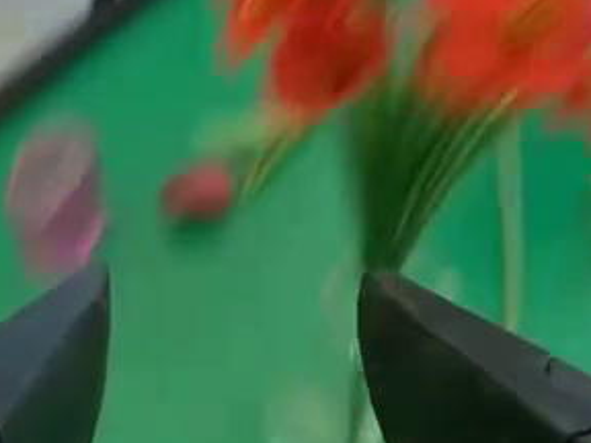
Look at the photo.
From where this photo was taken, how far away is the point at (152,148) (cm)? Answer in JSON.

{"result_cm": 45.5}

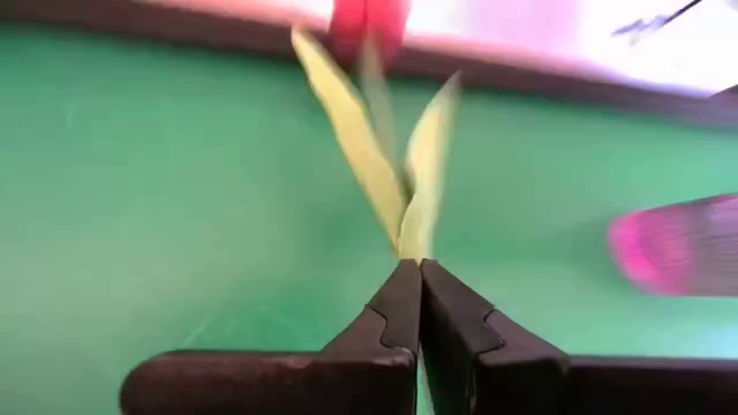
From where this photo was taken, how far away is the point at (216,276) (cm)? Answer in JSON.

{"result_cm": 17.1}

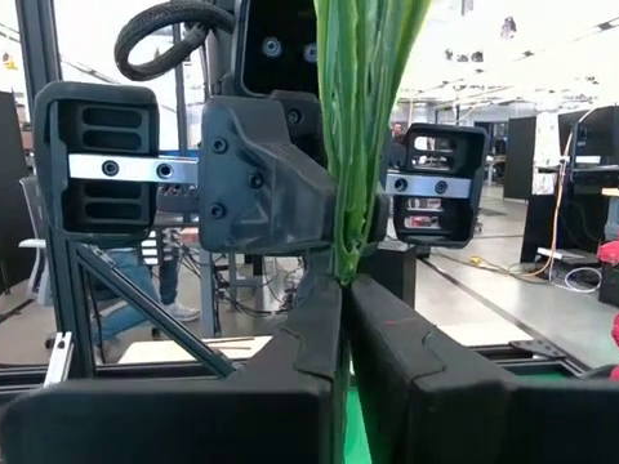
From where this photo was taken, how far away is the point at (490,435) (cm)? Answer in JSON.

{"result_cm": 4.1}

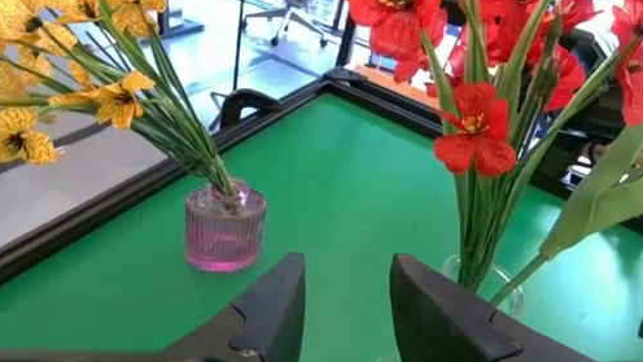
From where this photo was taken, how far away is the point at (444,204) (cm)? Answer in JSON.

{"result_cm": 53.8}

